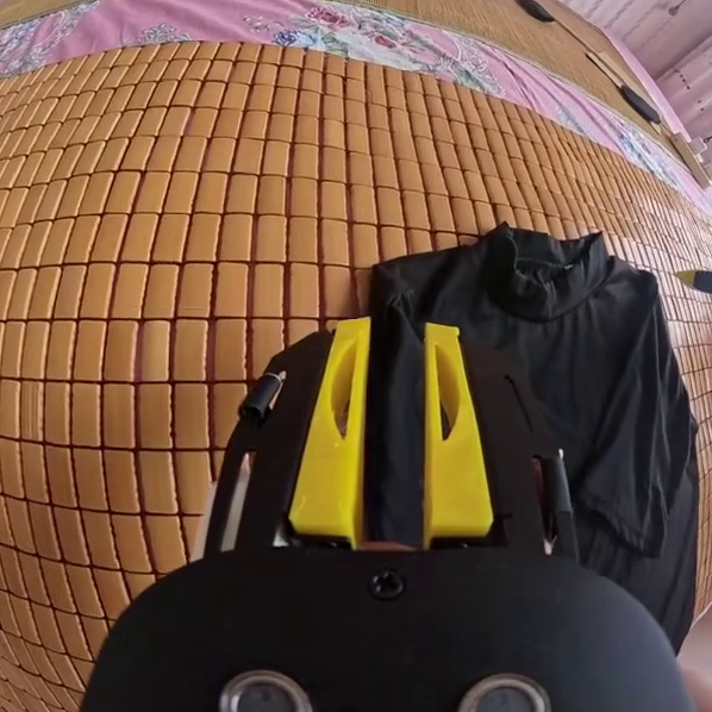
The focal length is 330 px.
Which sits further from the lens, the surface at [575, 485] or the surface at [691, 304]?
surface at [691, 304]

Camera-wise, the surface at [664, 528] or the surface at [101, 262], which is closer?
surface at [101, 262]

So how far is the surface at [163, 119] from the surface at [691, 304]? [centimeters] Leave out the unit.
88.6

camera to the surface at [139, 193] distance pls
[centimeters] Leave out the unit.
24.1

What's the depth to the surface at [617, 547]? [centimeters] Leave out the unit.
26.6

Report the depth value at the surface at [163, 119]. [centimeters] Leave out the unit.
25.9

